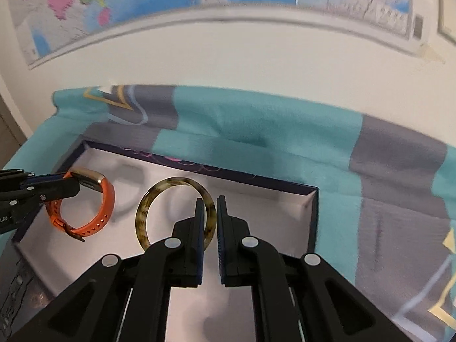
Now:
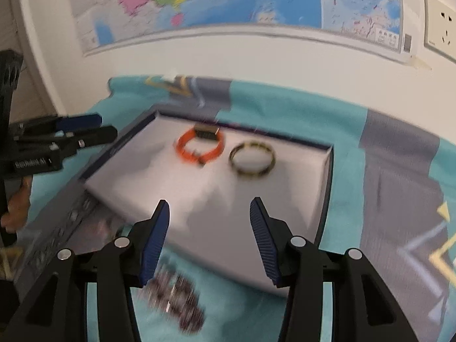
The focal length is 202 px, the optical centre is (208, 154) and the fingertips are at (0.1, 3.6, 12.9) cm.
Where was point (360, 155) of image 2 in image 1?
[355, 188]
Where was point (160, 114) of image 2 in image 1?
[89, 145]
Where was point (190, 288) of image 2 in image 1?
out of view
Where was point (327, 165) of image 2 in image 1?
[309, 210]
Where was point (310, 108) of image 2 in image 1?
[282, 118]
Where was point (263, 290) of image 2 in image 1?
out of view
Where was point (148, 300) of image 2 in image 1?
out of view
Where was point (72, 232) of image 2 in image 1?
[21, 300]
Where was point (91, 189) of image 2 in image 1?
[24, 253]
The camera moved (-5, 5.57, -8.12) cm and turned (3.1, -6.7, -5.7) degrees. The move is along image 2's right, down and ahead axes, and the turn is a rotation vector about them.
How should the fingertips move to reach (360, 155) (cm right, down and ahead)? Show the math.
In image 1: (355, 188)
Lens distortion: too large to triangulate
Estimated depth ≈ 22.3 cm
Right of the camera ≈ 21.3 cm
Down from the camera ≈ 0.2 cm
From the fingertips = (right, down, depth) − fingertips = (21.3, 0.2, 22.3) − (0.1, 3.6, 12.9) = (21.2, -3.4, 9.4) cm
Would the fingertips close on that exact spot? no
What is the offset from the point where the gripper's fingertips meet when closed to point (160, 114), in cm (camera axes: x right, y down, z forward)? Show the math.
In image 1: (89, 145)
Lens distortion: too large to triangulate
Estimated depth ≈ 35.3 cm
Right of the camera ≈ -8.7 cm
Down from the camera ≈ -7.3 cm
From the fingertips = (right, down, depth) − fingertips = (-8.7, -7.3, 35.3) − (0.1, 3.6, 12.9) = (-8.8, -10.9, 22.4) cm
Would the fingertips close on that exact spot? no
